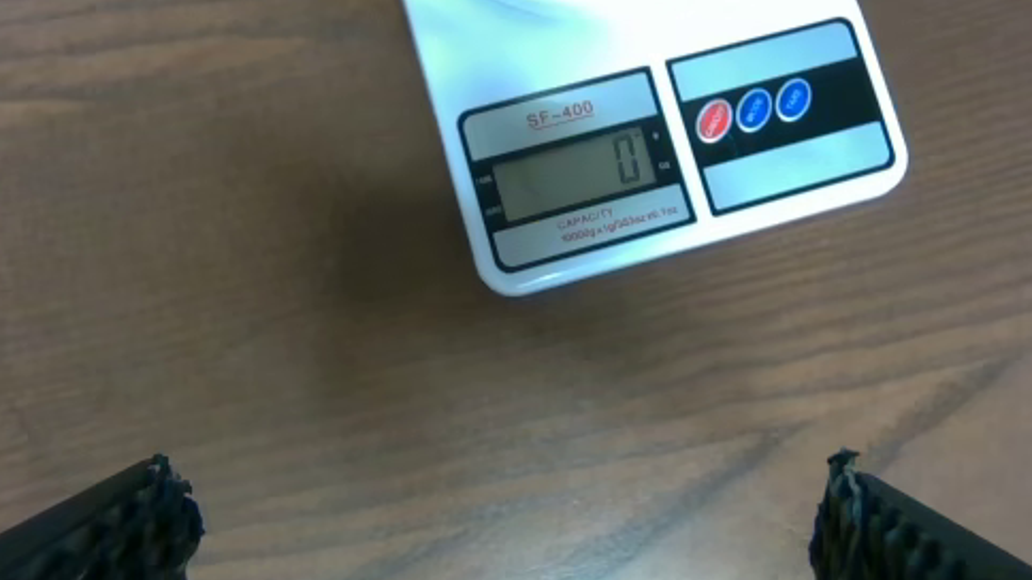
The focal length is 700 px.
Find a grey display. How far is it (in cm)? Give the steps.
Location: (593, 169)
Edges: (499, 195), (649, 154)
Size in pixels = √((649 − 499)² + (195 − 154)²) = 156 px
True size ≈ 5.1 cm
Depth = focal length × true size / size in pixels = 700 × 5.1 / 156 = 22.9 cm
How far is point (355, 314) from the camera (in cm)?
23.3
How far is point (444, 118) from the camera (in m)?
0.23
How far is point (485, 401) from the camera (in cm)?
22.7
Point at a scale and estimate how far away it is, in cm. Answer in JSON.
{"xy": [664, 107], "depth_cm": 23.0}
